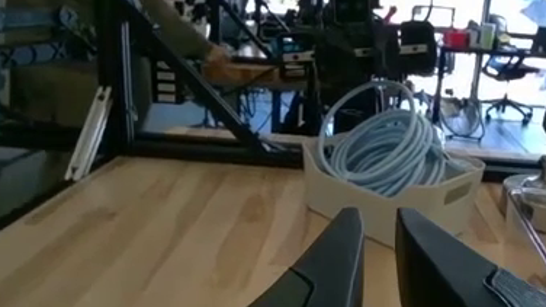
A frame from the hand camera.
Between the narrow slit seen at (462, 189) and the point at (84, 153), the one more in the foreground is the narrow slit seen at (462, 189).
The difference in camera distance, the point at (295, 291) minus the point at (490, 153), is -71.7 cm.
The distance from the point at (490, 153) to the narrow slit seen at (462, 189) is 34.7 cm.
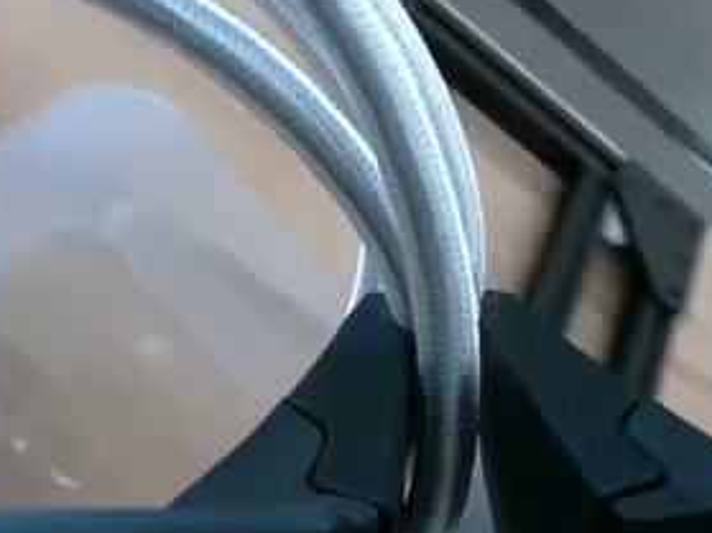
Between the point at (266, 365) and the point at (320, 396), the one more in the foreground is the point at (320, 396).
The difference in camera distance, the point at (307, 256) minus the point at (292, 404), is 26.0 cm.
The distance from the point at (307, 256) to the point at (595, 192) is 15.2 cm.
